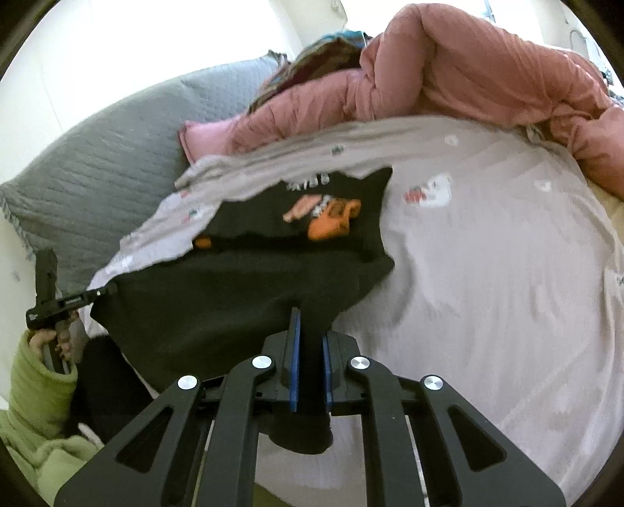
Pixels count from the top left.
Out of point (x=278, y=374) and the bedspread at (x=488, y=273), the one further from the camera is the bedspread at (x=488, y=273).
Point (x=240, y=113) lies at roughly 120 centimeters from the camera.
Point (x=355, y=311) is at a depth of 22 centimeters.
